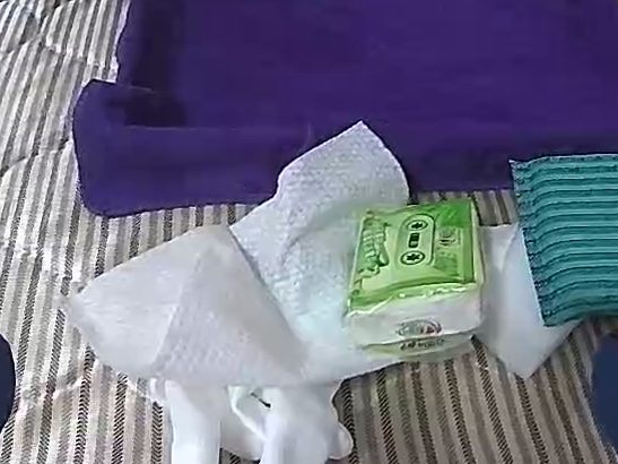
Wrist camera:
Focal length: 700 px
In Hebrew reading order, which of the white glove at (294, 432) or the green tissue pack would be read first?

The green tissue pack

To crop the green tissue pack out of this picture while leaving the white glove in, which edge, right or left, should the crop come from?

Right

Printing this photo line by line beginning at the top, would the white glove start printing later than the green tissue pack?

Yes

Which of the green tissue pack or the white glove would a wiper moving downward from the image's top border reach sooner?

The green tissue pack

